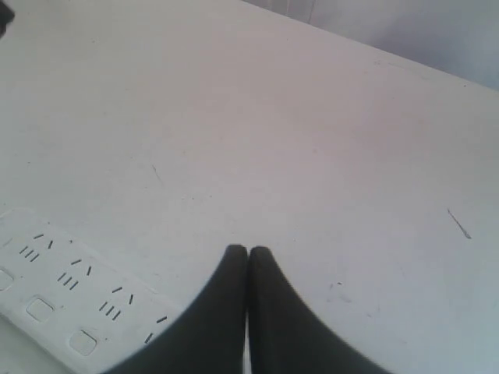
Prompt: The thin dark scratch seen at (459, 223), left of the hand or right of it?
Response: right

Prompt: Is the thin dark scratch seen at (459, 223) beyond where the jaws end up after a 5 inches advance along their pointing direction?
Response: Yep

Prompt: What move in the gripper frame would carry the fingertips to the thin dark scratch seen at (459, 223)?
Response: Right: 7.7 inches, down: 3.8 inches, forward: 8.3 inches

